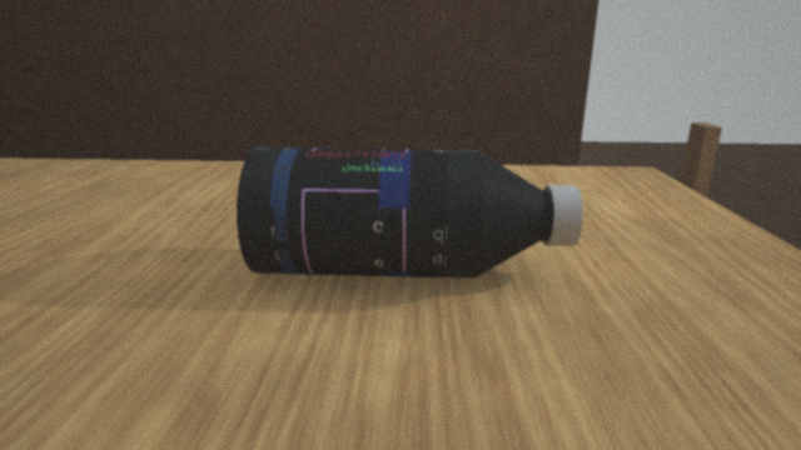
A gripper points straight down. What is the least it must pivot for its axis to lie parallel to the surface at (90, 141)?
Approx. 0 deg
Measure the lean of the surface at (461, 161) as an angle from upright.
Approx. 70 deg
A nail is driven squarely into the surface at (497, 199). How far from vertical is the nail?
Approx. 62 deg
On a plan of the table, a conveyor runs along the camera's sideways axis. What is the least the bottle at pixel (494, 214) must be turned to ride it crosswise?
Approx. 87 deg
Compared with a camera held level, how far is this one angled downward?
Approx. 20 deg
